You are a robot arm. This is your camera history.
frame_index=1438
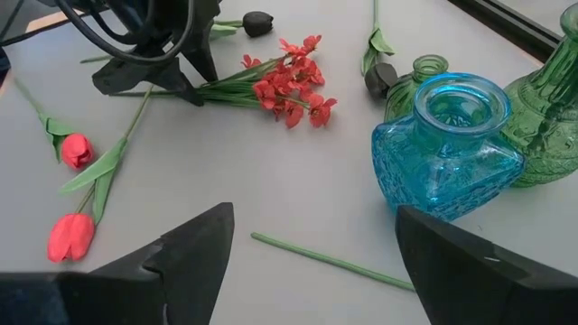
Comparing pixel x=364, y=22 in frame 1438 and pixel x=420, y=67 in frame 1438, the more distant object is pixel x=364, y=22 in frame 1438.
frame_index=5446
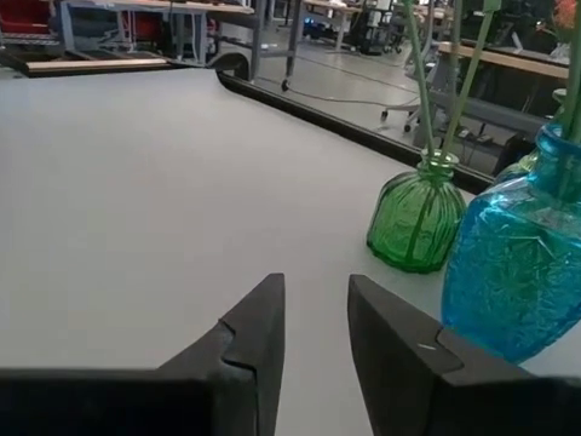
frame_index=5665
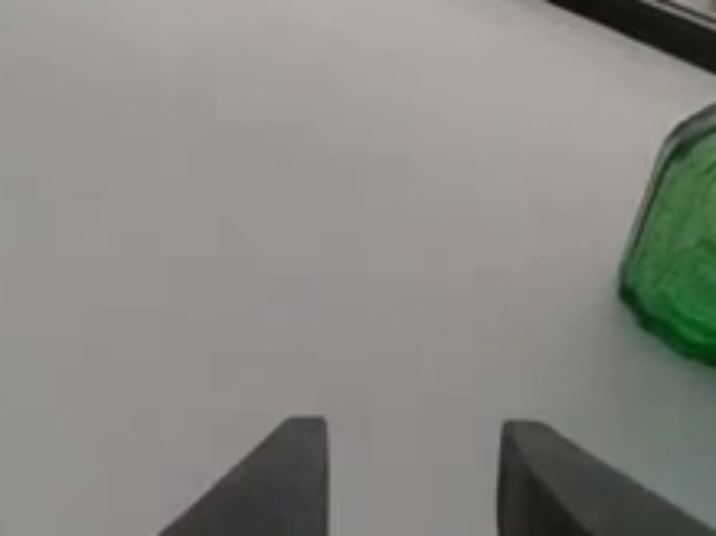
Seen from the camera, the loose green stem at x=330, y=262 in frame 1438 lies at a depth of 246 millimeters.
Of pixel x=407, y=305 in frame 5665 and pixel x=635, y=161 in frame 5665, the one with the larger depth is pixel x=635, y=161 in frame 5665.
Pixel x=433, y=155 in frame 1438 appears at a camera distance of 166 millimeters.
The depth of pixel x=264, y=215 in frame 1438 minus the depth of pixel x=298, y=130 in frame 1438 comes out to -51 millimeters.
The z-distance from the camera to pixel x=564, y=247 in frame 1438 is 220 millimeters.
